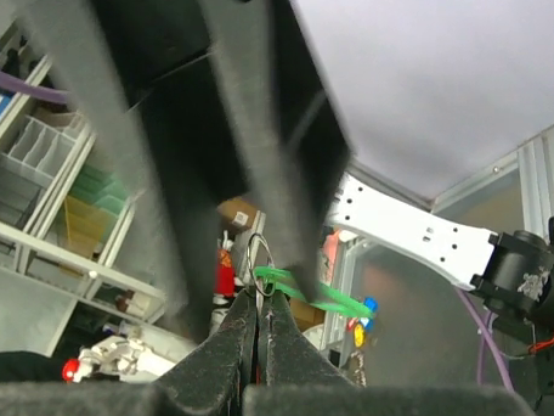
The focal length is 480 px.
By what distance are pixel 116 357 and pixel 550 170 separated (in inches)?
34.64

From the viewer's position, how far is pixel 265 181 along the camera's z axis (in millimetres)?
113

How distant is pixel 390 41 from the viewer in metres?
0.654

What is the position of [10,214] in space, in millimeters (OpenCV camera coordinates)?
(-1158, 30, 2075)

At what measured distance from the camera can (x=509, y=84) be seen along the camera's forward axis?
0.666 m

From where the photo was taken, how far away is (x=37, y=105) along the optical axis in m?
2.260

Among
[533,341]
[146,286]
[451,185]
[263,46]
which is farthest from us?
[146,286]

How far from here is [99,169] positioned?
2278 mm

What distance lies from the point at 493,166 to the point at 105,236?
173.2 centimetres

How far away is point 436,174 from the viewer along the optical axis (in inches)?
33.42

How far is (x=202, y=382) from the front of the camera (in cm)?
7.6

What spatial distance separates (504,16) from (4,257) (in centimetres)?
221.4

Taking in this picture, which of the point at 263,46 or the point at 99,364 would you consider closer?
the point at 263,46

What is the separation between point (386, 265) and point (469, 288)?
1.409 ft

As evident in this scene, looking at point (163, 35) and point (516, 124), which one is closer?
point (163, 35)

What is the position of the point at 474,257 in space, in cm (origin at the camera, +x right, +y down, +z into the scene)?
(20.7, 5.2, 49.4)

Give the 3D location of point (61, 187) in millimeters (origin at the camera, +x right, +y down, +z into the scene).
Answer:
(-918, -84, 2043)

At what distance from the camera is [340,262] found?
110.5cm

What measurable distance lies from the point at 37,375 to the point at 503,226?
4.469ft

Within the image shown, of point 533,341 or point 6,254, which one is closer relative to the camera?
point 533,341

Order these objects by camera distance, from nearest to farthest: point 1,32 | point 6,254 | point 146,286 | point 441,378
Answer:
point 441,378
point 146,286
point 6,254
point 1,32

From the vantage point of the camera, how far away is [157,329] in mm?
2232

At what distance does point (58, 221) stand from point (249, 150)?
2120 millimetres
